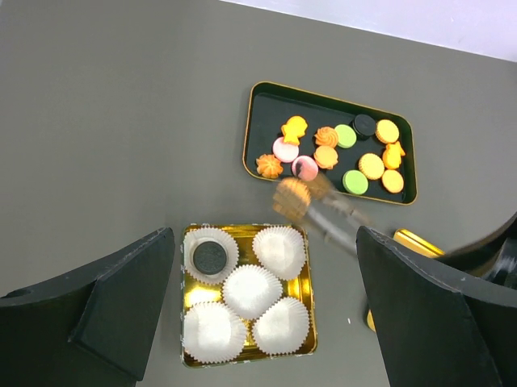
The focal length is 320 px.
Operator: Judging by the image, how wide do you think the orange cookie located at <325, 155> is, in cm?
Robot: About 4.0 centimeters across.
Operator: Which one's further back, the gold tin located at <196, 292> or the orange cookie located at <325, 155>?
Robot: The orange cookie lies farther out.
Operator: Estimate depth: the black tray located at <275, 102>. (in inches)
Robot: 22.0 inches.
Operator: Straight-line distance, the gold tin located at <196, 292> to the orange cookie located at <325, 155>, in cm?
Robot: I get 29.8 centimeters.
